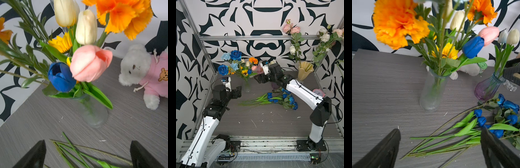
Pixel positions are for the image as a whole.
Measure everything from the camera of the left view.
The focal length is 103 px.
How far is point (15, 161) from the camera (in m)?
0.388
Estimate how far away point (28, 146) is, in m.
0.407
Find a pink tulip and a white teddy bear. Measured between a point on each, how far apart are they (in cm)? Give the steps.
Pink tulip: pixel (90, 64), depth ~ 9.2 cm
White teddy bear: pixel (166, 76), depth ~ 31.3 cm
Offset in the image plane ~ 22.7 cm
Depth offset = 31.3 - 9.2 = 22.1 cm
Straight-line distance = sqrt(offset in the image plane**2 + depth offset**2) = sqrt(22.7**2 + 22.1**2) = 31.7 cm
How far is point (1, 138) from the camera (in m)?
0.460
